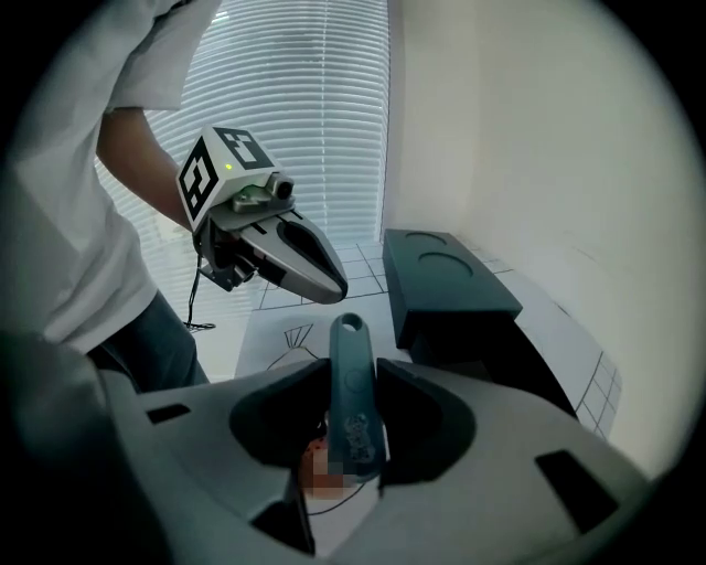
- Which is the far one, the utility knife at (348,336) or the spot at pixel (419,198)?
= spot at pixel (419,198)
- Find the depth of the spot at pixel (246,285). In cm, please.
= 44.9
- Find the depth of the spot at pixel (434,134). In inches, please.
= 13.0
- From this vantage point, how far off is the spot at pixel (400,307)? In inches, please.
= 7.1
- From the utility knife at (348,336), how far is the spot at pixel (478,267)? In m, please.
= 0.223
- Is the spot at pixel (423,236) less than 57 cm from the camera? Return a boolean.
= true
